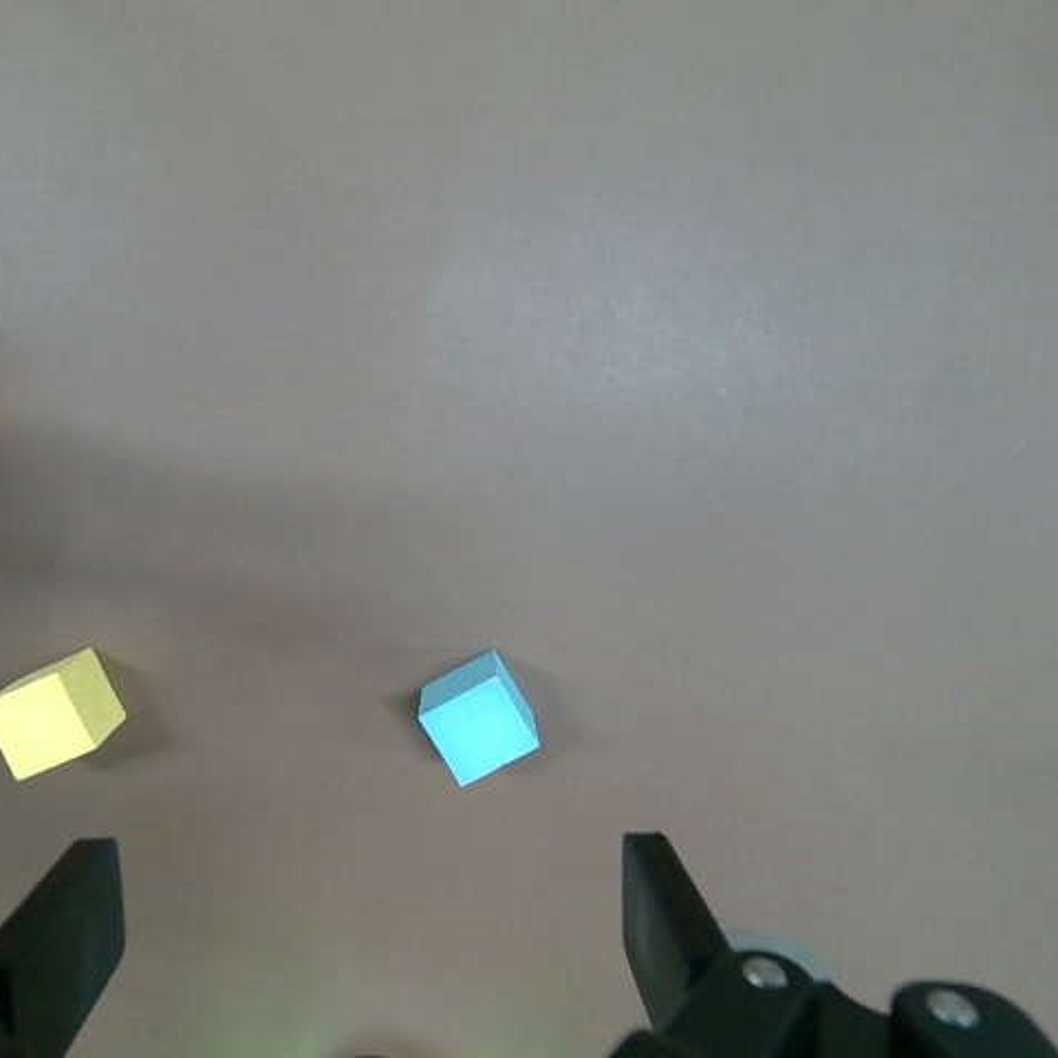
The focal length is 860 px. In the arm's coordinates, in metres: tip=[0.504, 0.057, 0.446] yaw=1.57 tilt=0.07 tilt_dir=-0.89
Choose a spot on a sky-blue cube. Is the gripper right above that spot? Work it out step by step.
Sky-blue cube: at (477, 717)
Spot straight below the gripper: (442, 516)
Gap right in the picture ~ 0.024 m
Gap up in the picture ~ -0.128 m
Picture right, in the arm's axes = (cos(yaw), sin(yaw)) = (cos(1.57), sin(1.57)) = (0.001, 1.000)
Picture up, in the arm's axes = (-sin(yaw), cos(yaw)) = (-1.000, 0.001)
Move = gap right * picture right + gap up * picture up = 0.024 * (0.001, 1.000) + (-0.128) * (-1.000, 0.001) = (0.128, 0.024) m
Goal = tip + move = (0.504, 0.057) + (0.128, 0.024) = (0.632, 0.081) m
Length of the move = sqrt(0.128**2 + 0.024**2) = 0.130 m
Lined up (within 0.02 m)? 0.130 >= 0.02, so no
